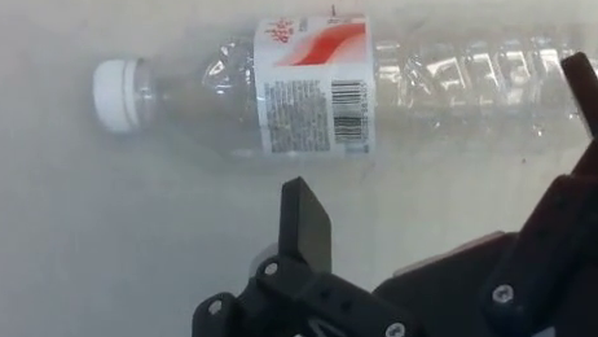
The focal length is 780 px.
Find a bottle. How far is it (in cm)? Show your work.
Pixel: (365, 84)
Opposite edges: (359, 15), (360, 153)
Size in pixels = √((360 - 359)² + (153 - 15)²) = 138 px
Actual size ≈ 5.7 cm
Depth = focal length · actual size / size in pixels = 780 · 5.7 / 138 = 32.2 cm
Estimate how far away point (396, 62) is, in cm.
31.7
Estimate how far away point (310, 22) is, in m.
0.333
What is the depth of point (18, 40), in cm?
37.0
